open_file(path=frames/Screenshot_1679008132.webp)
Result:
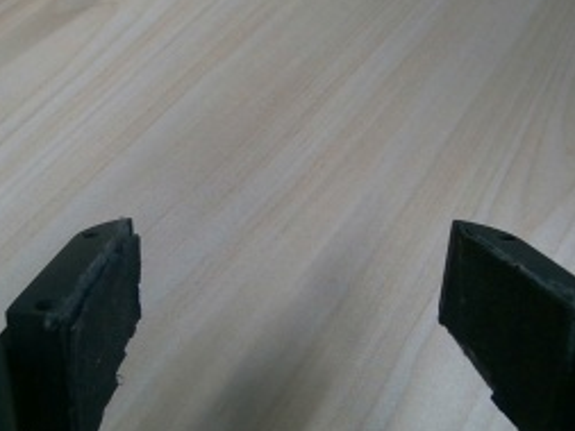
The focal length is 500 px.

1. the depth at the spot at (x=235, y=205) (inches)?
6.1
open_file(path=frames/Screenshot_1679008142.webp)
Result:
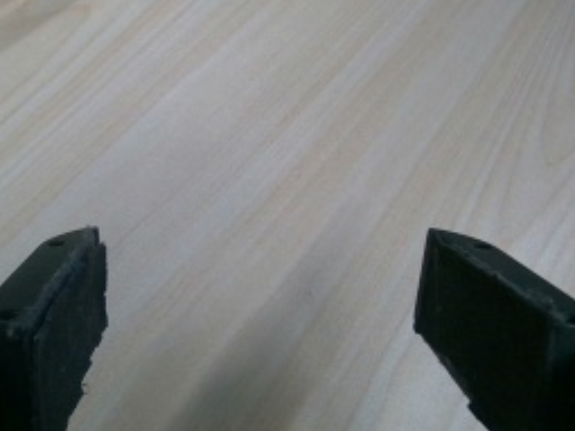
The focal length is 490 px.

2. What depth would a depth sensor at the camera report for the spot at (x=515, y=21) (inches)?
8.7
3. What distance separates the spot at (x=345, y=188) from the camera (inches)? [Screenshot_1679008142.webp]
6.5
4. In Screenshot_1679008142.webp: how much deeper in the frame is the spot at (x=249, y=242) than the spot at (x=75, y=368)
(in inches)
2.9
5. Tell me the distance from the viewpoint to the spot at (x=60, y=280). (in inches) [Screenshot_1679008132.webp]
2.8
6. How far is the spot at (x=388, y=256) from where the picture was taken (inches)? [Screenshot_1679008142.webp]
6.3
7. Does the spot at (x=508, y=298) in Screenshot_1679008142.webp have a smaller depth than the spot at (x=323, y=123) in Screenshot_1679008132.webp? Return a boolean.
true
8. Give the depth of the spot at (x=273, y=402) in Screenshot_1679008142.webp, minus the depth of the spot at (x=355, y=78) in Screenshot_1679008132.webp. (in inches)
-2.2
